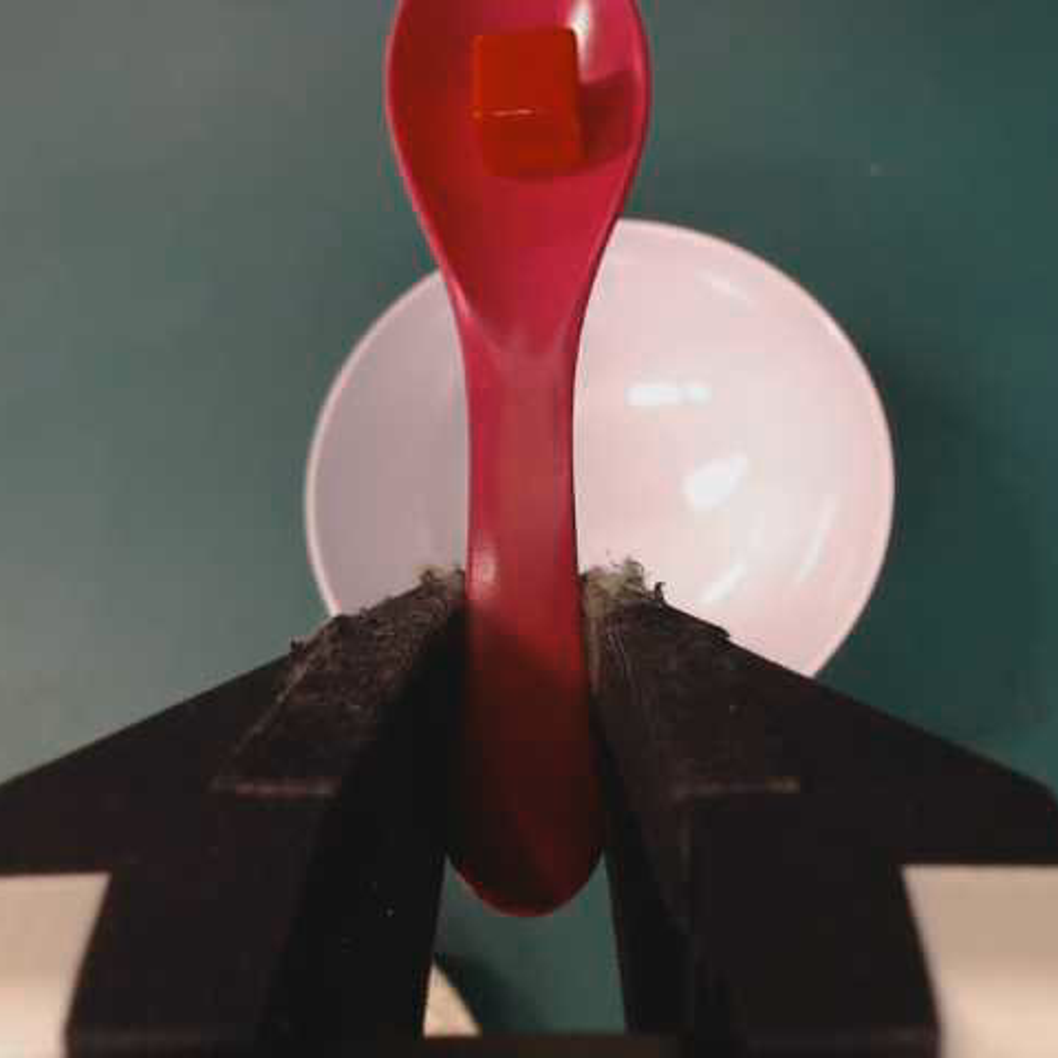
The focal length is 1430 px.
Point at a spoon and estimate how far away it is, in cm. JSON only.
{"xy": [521, 331], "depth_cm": 16.8}
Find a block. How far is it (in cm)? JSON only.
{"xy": [525, 98], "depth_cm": 16.8}
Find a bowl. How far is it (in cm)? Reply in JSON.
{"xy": [772, 474], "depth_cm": 42.3}
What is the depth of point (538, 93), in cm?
16.8
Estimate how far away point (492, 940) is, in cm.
40.7
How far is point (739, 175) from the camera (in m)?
0.486
